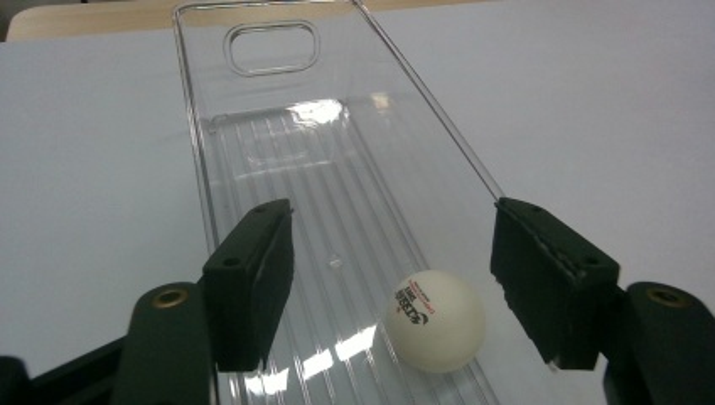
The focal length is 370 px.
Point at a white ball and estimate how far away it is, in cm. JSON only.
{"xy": [447, 336], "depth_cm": 14.0}
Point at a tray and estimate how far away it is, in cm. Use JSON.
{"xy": [324, 130], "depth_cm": 24.6}
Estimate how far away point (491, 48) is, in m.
0.334
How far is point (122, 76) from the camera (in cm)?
25.9
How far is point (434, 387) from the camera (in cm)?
16.0
